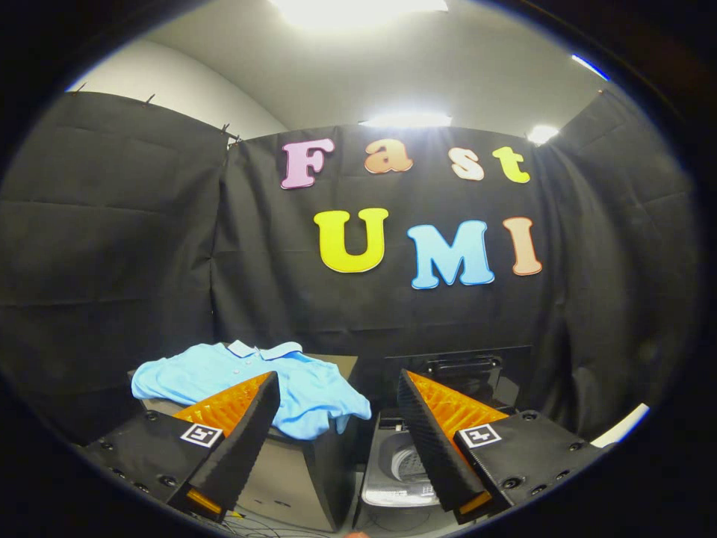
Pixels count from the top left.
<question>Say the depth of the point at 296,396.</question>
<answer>256 mm</answer>
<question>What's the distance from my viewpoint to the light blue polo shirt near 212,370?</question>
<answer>323 mm</answer>
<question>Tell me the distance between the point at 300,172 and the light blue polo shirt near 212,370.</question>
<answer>1052 mm</answer>
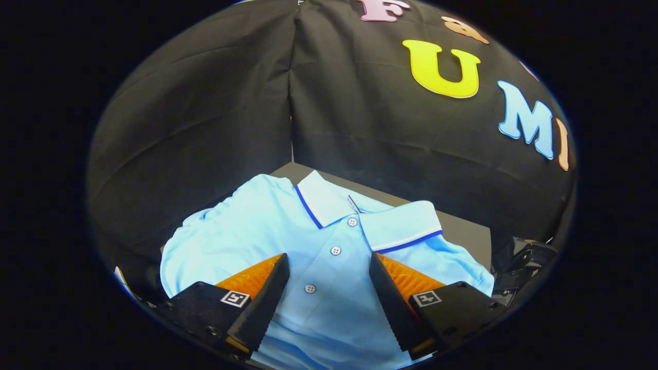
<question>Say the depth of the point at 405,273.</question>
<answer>101 mm</answer>
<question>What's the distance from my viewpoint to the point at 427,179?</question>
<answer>645 mm</answer>
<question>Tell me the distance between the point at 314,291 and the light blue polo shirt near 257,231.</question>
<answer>100 mm</answer>
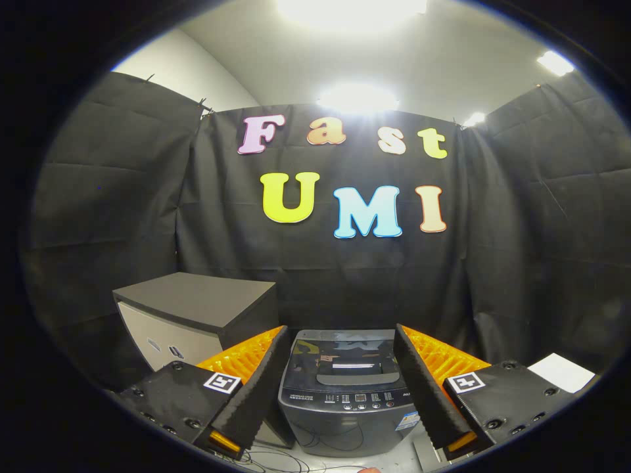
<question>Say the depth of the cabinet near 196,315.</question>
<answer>331 mm</answer>
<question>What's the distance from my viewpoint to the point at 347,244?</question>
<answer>1085 mm</answer>
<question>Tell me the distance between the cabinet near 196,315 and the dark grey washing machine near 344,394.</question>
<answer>364 mm</answer>
